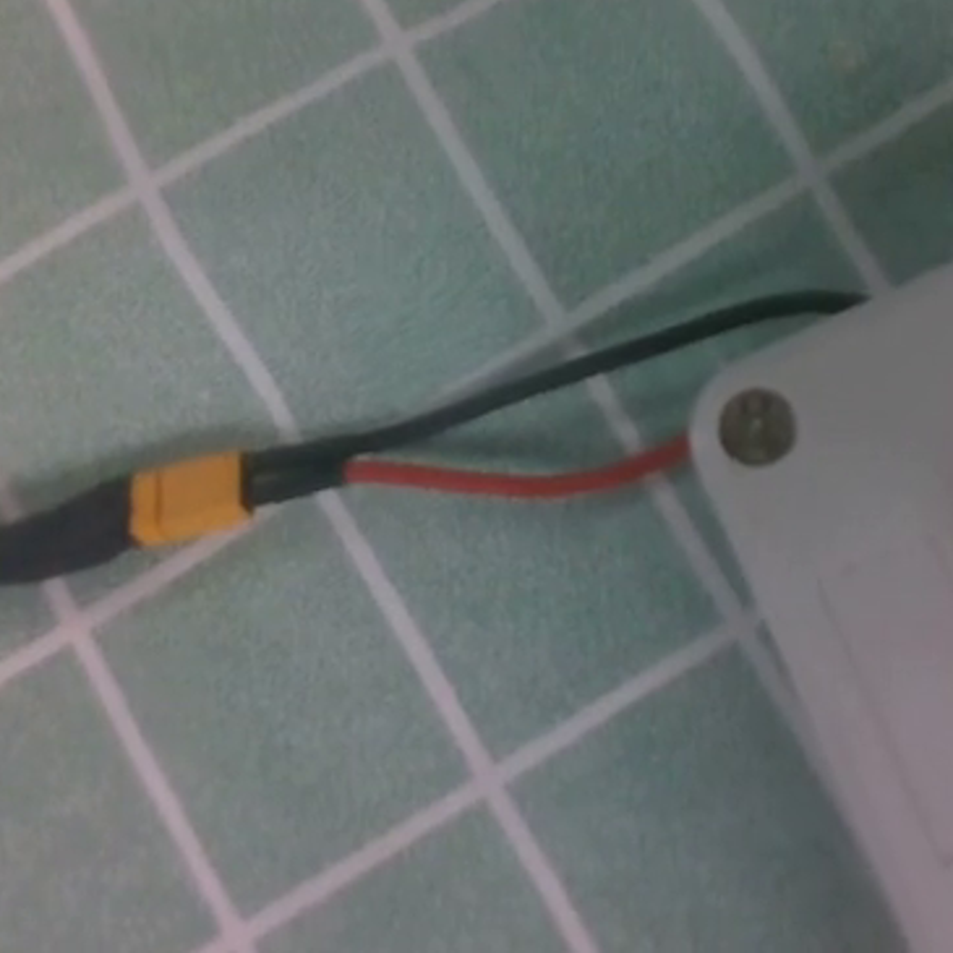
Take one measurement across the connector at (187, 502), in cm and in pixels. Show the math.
Actual span: about 1.1 cm
Edges: (178, 462), (196, 535)
Span in pixels = sqrt((196 - 178)^2 + (535 - 462)^2) = 75 px
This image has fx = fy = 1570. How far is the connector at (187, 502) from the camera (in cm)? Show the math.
Distance = focal length * actual span / span in pixels = 1570 * 1.1 / 75 = 23.0 cm
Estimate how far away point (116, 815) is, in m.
0.221
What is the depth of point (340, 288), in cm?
22.7
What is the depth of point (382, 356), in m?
0.225
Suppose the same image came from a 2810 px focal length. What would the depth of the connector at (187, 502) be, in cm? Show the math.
Distance = focal length * actual span / span in pixels = 2810 * 1.1 / 75 = 41.2 cm
